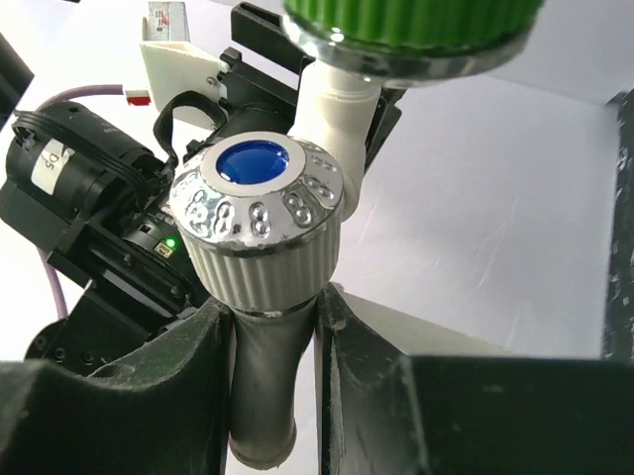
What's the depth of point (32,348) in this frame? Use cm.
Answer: 19.0 cm.
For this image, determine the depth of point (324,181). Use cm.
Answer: 9.9 cm.
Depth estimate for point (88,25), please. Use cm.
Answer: 76.4 cm.
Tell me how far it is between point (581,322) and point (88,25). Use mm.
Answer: 959 mm.
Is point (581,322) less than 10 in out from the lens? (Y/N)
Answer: N.
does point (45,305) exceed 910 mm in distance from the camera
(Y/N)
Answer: N.
